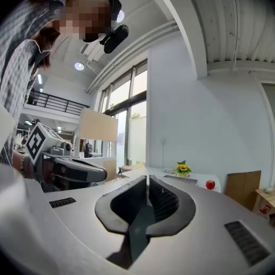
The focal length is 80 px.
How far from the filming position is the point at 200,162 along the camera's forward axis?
98.0 centimetres

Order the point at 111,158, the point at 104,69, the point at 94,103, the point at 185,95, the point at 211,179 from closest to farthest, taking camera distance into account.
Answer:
the point at 211,179
the point at 185,95
the point at 111,158
the point at 104,69
the point at 94,103

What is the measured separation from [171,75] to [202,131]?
138.9 centimetres

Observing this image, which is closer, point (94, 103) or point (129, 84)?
point (129, 84)

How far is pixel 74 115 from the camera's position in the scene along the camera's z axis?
4.084 m

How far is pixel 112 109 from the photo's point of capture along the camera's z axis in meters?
3.213

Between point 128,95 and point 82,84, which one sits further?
point 82,84

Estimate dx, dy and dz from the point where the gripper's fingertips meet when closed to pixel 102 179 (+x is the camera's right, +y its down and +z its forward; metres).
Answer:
(-0.074, 0.028, 0.033)

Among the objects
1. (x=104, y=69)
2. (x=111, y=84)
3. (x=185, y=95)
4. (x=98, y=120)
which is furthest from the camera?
(x=111, y=84)

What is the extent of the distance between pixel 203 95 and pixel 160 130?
1.009 m

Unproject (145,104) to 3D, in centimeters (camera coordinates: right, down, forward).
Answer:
(21.6, -97.3, 227.1)

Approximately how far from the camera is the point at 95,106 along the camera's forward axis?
4.279 meters

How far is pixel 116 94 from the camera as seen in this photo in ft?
11.197

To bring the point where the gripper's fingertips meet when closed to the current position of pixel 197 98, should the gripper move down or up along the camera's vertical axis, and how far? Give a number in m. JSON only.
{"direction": "up", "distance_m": 0.731}

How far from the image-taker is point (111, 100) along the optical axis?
3659 millimetres

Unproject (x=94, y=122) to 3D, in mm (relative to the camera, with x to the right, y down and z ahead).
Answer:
(-987, -346, 1768)

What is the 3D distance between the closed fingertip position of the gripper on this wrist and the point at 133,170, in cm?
125.5

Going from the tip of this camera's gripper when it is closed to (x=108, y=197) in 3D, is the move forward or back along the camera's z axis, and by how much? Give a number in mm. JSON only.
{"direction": "back", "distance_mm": 55}

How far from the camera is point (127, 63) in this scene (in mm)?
2780

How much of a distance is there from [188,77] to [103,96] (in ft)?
15.155

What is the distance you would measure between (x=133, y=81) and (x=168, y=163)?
10.084ft

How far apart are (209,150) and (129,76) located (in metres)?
3.787

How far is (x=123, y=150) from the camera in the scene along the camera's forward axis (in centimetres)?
255.2

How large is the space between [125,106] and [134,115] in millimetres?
503

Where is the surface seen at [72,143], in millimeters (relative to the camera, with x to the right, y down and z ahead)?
(-3625, 349, 3978)

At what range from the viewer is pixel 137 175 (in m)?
1.018

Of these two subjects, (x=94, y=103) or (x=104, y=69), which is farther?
(x=94, y=103)
